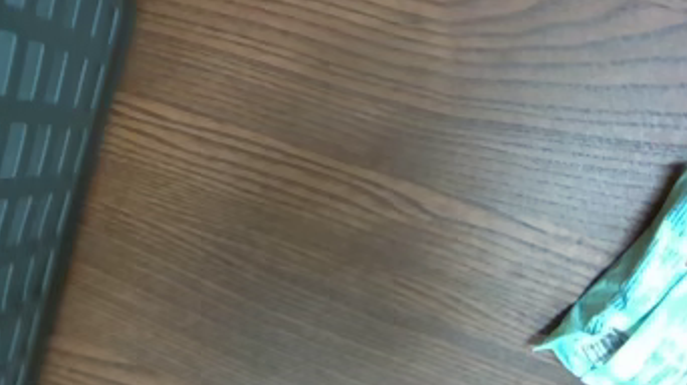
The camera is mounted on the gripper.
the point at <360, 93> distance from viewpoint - 37.7 centimeters
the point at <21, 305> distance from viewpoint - 35.0 centimeters
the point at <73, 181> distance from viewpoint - 37.2 centimeters
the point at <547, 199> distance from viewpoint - 36.5 centimeters
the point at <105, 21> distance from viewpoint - 35.0 centimeters
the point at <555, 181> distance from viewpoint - 36.4 centimeters
